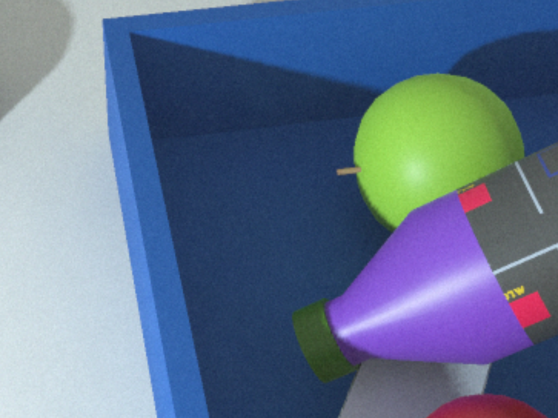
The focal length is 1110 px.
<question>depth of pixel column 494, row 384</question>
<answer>18.5 inches.</answer>
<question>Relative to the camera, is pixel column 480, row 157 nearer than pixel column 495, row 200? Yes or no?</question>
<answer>No.</answer>
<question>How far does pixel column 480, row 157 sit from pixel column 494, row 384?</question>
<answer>3.7 inches.</answer>
